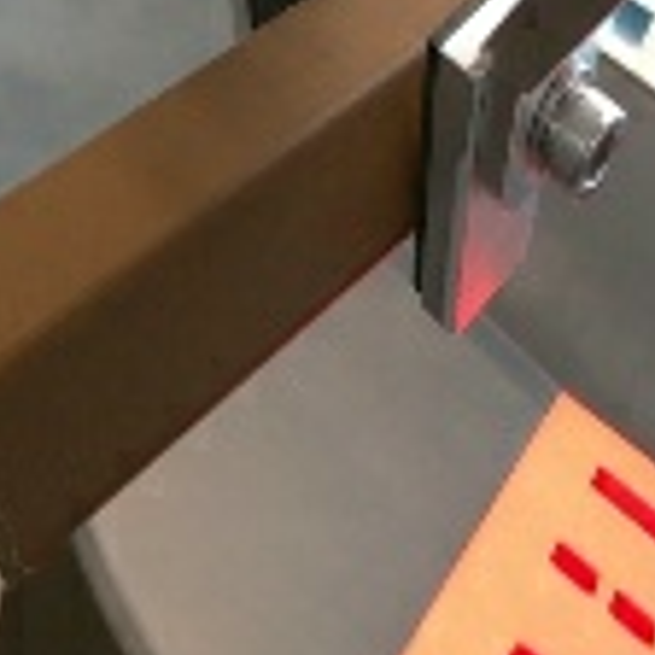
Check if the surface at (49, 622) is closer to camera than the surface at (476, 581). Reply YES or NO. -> YES
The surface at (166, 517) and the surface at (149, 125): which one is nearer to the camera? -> surface at (149, 125)
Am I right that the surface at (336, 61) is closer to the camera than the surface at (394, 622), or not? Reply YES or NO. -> YES
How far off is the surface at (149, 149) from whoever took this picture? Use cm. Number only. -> 10.7
